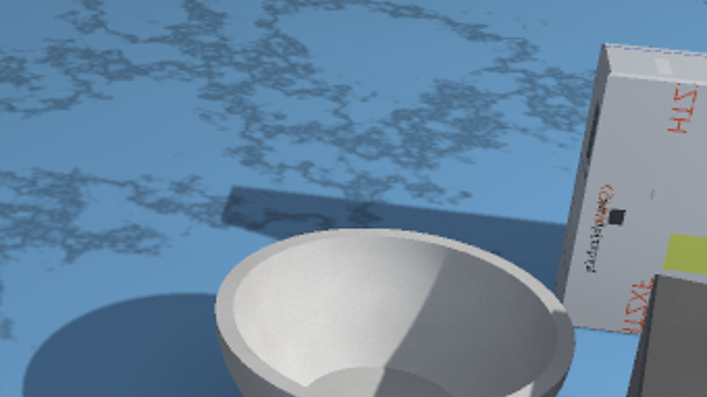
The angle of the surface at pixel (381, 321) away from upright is 38°.
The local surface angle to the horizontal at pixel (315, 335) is 49°.
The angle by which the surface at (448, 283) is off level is 70°.
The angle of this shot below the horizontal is 27°.
